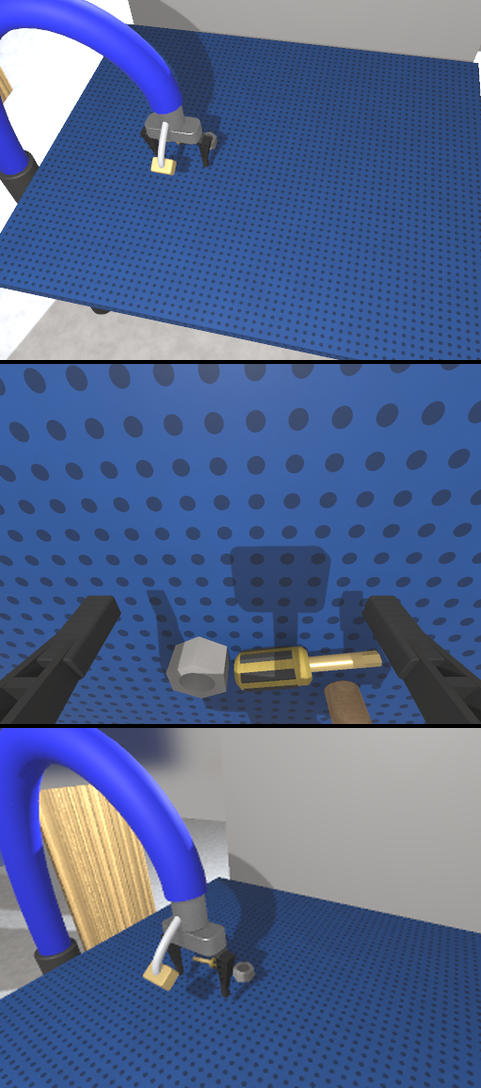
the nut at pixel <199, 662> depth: 6 inches
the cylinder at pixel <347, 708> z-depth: 6 inches
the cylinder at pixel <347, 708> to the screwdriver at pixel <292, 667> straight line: 3 inches
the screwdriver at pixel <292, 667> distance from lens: 5 inches
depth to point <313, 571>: 5 inches
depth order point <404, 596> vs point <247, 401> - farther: point <404, 596>
